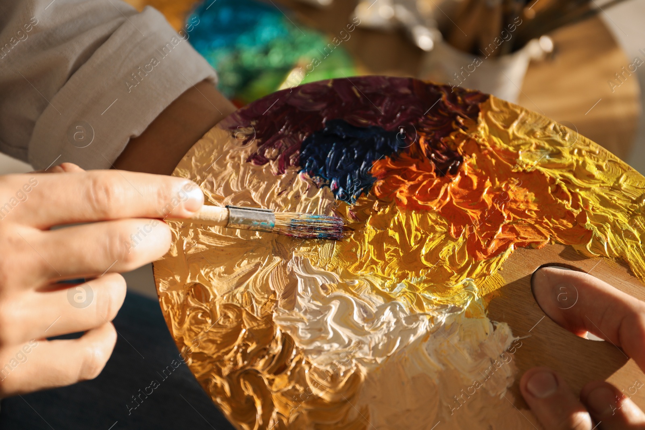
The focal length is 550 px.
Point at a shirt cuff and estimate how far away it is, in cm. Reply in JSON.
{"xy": [117, 94], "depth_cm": 28.4}
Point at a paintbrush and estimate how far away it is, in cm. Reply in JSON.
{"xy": [269, 222], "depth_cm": 24.9}
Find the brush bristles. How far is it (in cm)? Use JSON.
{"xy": [309, 225], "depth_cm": 25.3}
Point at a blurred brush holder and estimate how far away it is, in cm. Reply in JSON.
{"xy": [480, 69], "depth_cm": 44.5}
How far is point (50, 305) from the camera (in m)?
0.208
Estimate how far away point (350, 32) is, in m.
0.549
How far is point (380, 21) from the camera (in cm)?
54.1
